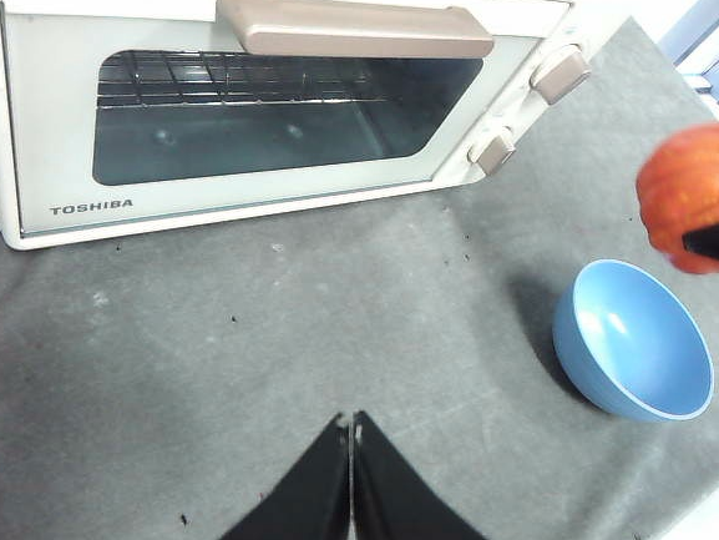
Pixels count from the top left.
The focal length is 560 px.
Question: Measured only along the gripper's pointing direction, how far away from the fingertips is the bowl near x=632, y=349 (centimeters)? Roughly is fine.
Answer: About 33 cm.

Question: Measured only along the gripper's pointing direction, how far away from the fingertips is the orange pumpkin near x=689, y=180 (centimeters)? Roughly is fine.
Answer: About 18 cm.

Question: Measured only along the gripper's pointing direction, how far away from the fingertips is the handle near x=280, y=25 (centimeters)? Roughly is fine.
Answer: About 13 cm.

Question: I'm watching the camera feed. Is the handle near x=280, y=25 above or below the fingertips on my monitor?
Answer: The handle near x=280, y=25 appears above the fingertips in the 2D image.

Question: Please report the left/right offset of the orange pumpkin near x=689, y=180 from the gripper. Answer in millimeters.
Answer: Should be 176 mm right.

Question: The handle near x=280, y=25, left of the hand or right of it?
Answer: Left, judging by the image.

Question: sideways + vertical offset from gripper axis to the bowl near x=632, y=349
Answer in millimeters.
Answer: Move the gripper 245 mm right and 148 mm down.

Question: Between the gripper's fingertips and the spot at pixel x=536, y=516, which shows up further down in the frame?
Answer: In the frame, the spot at pixel x=536, y=516 appears further down.

